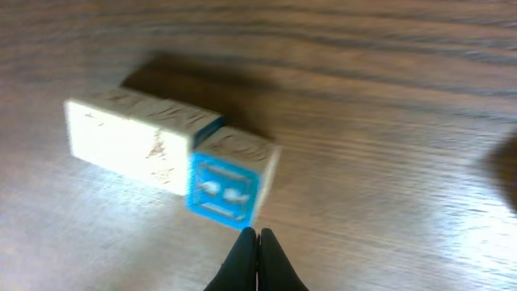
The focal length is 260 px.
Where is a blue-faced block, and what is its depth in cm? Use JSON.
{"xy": [234, 160], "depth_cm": 10.3}
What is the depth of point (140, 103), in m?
0.12
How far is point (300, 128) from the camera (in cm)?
11.6
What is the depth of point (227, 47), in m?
0.11
